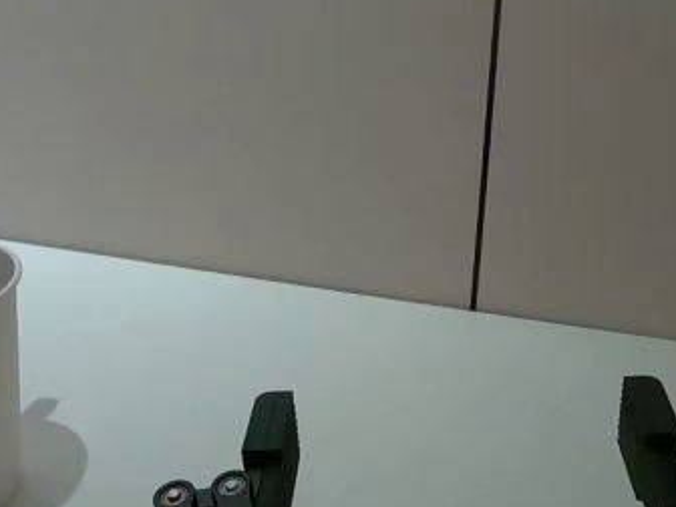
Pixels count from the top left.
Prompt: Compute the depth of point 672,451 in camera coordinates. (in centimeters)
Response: 14.4cm from the camera.

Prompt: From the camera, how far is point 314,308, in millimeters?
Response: 565mm from the camera.

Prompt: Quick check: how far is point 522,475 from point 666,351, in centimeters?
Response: Just about 15.9cm.

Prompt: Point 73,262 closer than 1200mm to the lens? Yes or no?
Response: yes

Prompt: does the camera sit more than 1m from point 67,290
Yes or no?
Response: no

